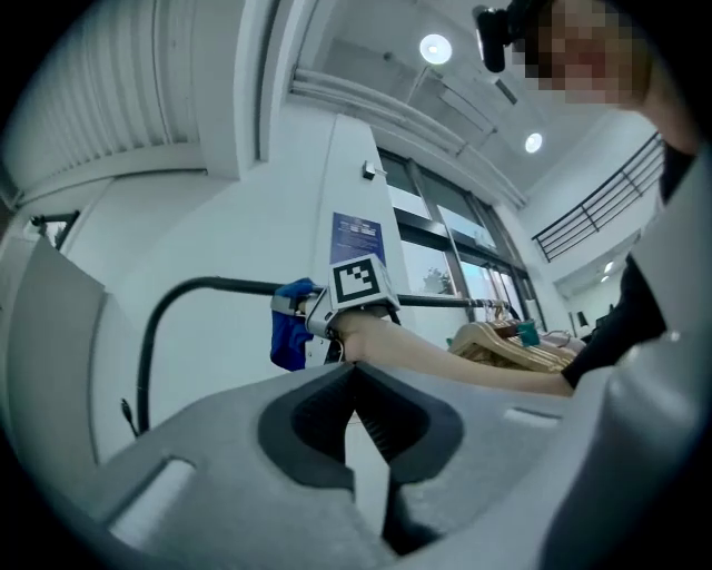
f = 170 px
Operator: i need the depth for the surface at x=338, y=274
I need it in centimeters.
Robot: Somewhere near 20.5 cm.
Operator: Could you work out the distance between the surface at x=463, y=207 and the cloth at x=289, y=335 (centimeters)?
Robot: It comes to 369.9 cm.
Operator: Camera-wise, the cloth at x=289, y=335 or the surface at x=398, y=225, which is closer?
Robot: The cloth at x=289, y=335, it seems.
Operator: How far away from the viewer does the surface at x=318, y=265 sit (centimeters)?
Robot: I'd estimate 75.2 cm.
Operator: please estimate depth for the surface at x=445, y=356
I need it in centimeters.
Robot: 16.7 cm.
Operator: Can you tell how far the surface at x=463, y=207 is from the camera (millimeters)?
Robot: That's 2791 mm.
